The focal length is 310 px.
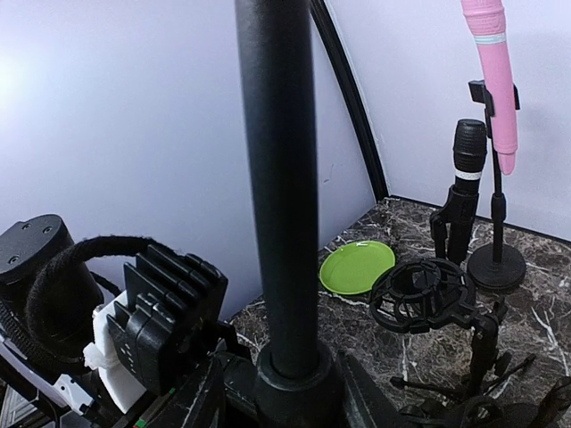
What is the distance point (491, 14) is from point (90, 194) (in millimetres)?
622

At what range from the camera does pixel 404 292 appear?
0.830 ft

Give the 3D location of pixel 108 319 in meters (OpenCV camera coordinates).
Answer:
(-0.054, 0.033, 0.083)

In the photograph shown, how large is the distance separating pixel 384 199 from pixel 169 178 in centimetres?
53.1

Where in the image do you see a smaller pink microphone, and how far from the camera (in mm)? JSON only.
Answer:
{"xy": [492, 76], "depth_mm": 240}

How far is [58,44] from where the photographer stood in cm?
38.0

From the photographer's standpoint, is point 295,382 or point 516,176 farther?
point 516,176

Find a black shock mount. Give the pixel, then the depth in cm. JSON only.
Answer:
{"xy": [419, 294], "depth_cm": 23.7}

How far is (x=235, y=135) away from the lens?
1.953ft

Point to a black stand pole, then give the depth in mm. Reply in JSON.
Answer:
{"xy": [278, 179], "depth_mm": 47}

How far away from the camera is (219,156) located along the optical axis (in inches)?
23.11

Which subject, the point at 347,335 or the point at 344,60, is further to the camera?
the point at 344,60

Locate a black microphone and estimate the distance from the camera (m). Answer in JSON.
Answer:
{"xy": [468, 174], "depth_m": 0.324}

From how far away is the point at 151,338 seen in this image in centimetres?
7.1

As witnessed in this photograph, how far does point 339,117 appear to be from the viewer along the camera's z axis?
717 millimetres

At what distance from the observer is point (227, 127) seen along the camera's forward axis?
0.582 m

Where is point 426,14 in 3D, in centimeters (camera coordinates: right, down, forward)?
(27.0, -36.1, 42.4)

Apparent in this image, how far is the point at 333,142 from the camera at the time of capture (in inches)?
28.40

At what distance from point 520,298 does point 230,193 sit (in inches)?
22.22

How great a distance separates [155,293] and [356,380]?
6.0cm

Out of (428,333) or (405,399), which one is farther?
(428,333)

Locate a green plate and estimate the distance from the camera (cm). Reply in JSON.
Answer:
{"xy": [357, 266], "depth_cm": 58.9}
